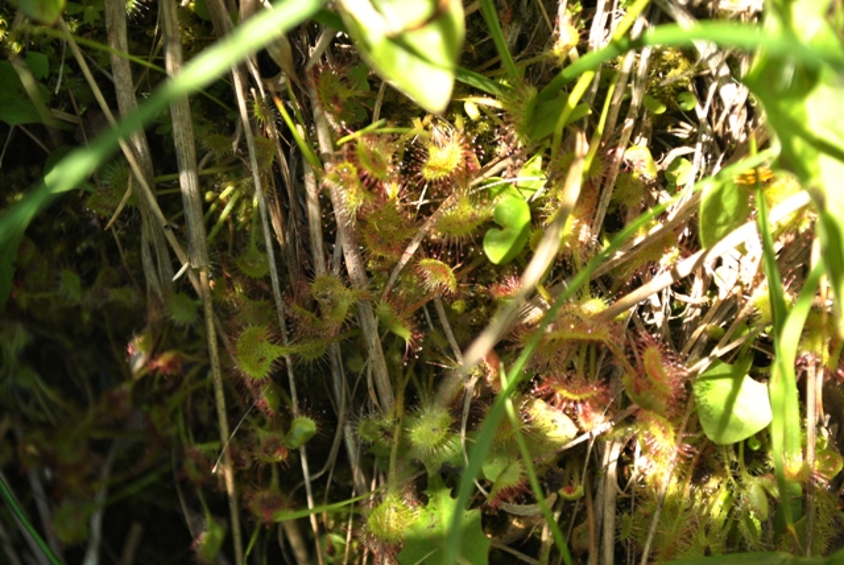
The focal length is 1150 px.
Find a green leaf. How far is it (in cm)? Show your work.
Pixel: (731, 403)
Opposite edges: (716, 359), (741, 440)
Apparent size = sqrt((741 - 716)^2 + (440 - 359)^2) = 85 px
Actual size: about 1.6 cm
Depth = focal length * actual size / apparent size = 1150 * 1.6 / 85 = 21.6 cm
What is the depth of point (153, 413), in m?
0.254
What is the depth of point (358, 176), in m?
0.209
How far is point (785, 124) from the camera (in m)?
0.170
